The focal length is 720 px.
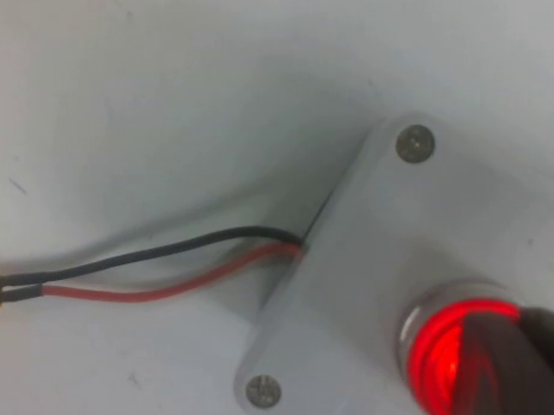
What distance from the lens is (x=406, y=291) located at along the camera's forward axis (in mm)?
145

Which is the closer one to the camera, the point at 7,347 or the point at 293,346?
the point at 293,346

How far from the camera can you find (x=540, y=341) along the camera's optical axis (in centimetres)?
9.8

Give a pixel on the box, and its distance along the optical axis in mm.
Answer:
[336, 318], 148 mm

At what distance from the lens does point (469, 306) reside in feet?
0.43

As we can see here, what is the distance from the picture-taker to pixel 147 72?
221mm

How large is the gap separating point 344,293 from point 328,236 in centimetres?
1.2

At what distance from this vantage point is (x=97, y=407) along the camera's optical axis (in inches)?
8.92

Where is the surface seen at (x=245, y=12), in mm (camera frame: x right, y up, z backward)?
(-9, 58, -218)

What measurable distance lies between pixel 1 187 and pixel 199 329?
3.03 inches

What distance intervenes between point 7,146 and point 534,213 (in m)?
0.16

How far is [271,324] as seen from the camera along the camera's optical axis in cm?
15.0

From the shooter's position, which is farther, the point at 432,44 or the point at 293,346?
the point at 432,44

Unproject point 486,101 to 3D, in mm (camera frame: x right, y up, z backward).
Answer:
(60, 31, -215)

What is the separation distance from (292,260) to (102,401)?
3.00 inches

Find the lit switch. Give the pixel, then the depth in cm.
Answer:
(438,354), 13.1 cm

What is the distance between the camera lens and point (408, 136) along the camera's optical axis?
5.61 inches

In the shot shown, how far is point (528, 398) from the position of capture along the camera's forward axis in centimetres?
7.5
